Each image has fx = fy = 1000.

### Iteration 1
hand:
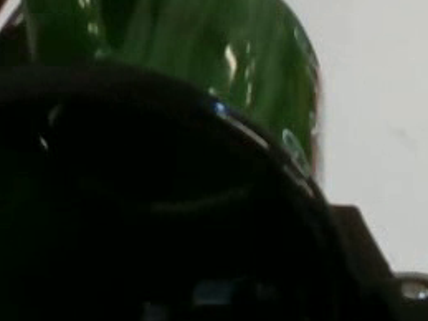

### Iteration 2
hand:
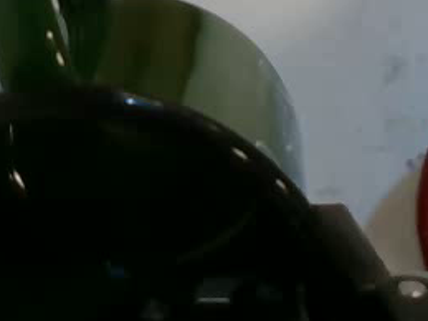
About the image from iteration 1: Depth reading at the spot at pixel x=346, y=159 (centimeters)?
The depth at the spot at pixel x=346, y=159 is 60.2 centimetres.
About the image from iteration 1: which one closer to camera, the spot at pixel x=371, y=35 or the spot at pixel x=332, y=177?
Measured from the camera, the closer of the spot at pixel x=371, y=35 and the spot at pixel x=332, y=177 is the spot at pixel x=332, y=177.
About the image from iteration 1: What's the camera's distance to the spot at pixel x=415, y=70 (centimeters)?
The depth of the spot at pixel x=415, y=70 is 69.2 centimetres.
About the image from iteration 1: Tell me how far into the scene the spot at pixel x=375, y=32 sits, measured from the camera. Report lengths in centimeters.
The camera is separated from the spot at pixel x=375, y=32 by 70.3 centimetres.
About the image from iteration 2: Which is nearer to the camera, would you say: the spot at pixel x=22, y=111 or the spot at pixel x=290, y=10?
In the depth comparison of the spot at pixel x=22, y=111 and the spot at pixel x=290, y=10, the closer one is the spot at pixel x=22, y=111.
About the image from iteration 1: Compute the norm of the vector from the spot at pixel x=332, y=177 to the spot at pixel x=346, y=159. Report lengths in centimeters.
A string stretched from the spot at pixel x=332, y=177 to the spot at pixel x=346, y=159 would measure 2.0 centimetres.
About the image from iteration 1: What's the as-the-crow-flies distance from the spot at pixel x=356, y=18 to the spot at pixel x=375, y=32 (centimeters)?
The real-world distance between the spot at pixel x=356, y=18 and the spot at pixel x=375, y=32 is approximately 1.6 centimetres.
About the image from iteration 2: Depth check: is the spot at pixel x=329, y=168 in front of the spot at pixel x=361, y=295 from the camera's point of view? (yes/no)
No
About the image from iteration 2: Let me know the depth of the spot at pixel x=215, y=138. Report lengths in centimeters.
The photo places the spot at pixel x=215, y=138 at a depth of 15.9 centimetres.
